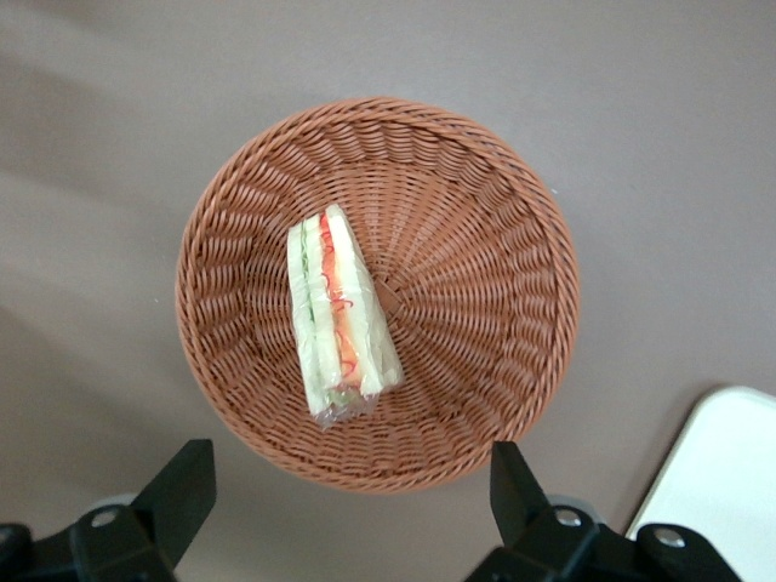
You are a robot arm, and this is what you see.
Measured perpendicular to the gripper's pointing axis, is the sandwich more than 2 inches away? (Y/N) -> N
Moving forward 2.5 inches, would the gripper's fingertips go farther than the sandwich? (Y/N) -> N
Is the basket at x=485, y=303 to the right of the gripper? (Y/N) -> Y
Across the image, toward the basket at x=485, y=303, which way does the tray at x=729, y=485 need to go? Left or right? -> Left
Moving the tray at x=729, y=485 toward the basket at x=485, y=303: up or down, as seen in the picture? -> Up
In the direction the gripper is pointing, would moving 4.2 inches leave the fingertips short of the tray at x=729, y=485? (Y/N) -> Y
